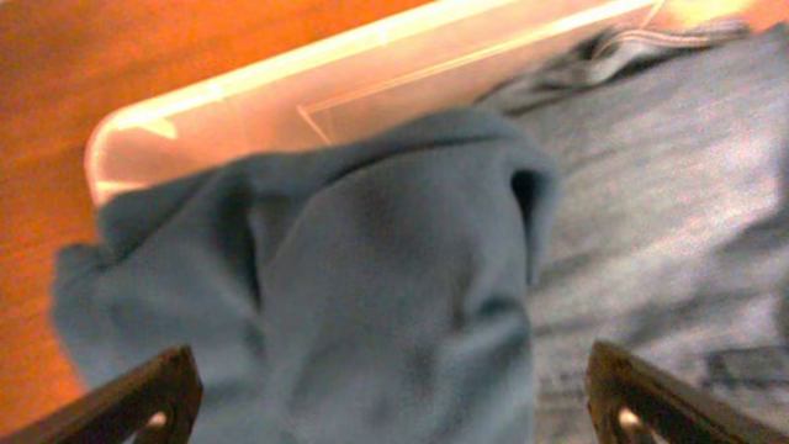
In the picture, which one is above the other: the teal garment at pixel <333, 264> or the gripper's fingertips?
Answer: the teal garment at pixel <333, 264>
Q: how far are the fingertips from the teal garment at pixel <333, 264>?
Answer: 66 millimetres
